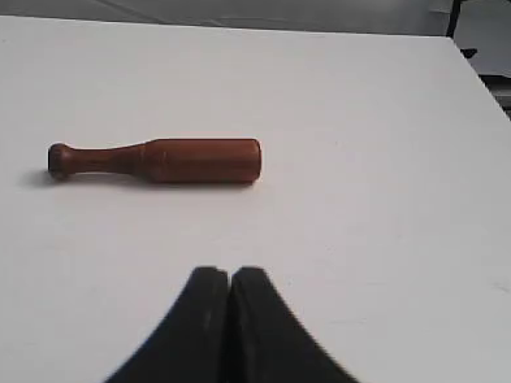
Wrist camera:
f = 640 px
**Question:** Is the closest approach of the TCP's axis to the pestle within 1 inch?
**Answer:** no

**Question:** How much more forward travel do the fingers need to be level with the pestle?
**Answer:** Approx. 12.5 inches.

